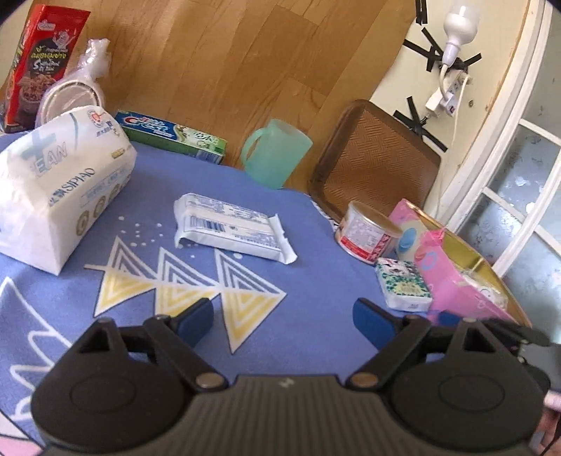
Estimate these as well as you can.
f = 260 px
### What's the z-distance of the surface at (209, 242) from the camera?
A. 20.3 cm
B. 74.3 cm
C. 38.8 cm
A

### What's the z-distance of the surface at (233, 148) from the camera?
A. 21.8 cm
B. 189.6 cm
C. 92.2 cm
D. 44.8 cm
D

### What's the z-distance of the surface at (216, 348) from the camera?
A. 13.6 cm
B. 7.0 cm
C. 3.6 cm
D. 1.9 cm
A

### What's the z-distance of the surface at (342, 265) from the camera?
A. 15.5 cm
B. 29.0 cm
B

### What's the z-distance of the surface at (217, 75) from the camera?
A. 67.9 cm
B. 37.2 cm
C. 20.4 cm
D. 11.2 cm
B

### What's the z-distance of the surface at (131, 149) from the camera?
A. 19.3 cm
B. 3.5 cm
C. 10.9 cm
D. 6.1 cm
A

